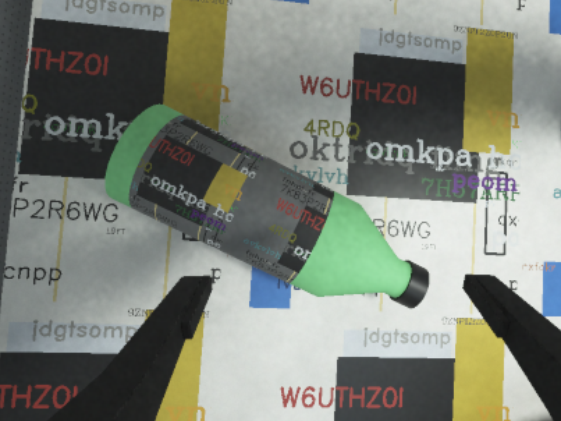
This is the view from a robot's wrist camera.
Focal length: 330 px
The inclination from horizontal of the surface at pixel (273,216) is 3°.
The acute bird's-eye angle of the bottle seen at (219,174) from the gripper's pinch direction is 27°.
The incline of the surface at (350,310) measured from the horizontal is 0°.
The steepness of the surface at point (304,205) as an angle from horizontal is 27°.
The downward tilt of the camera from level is 88°.
